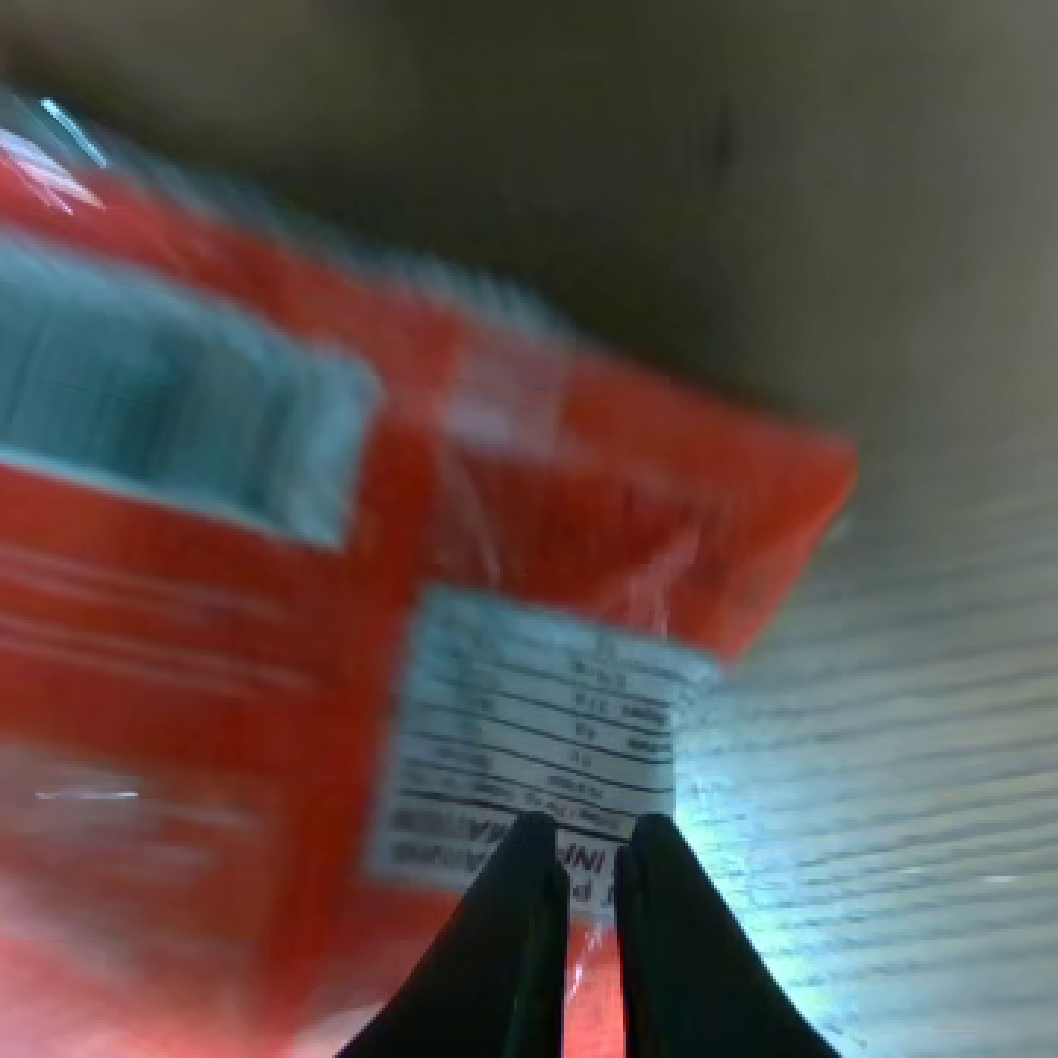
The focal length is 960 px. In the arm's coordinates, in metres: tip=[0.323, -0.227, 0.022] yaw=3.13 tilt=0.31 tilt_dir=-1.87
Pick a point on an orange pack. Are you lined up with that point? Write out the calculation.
Orange pack: pixel (324, 562)
Where the gripper would land: (553, 737)
Gap right in the image ≈ -0.030 m
Gap up in the image ≈ 0.024 m
Image right, in the arm's axes = (cos(yaw), sin(yaw)) = (cos(3.13), sin(3.13)) = (-1.000, 0.012)
Image up, in the arm's axes = (-sin(yaw), cos(yaw)) = (-0.012, -1.000)
Move = gap right × image right + gap up × image up = -0.030 × (-1.000, 0.012) + 0.024 × (-0.012, -1.000) = (0.030, -0.024) m
New position = tip + move = (0.323, -0.227) + (0.030, -0.024) = (0.353, -0.251) m
Length of the move = √(0.030² + (-0.024)²) = 0.038 m
Lined up (within 0.02 m)? 0.038 ≥ 0.02, so no
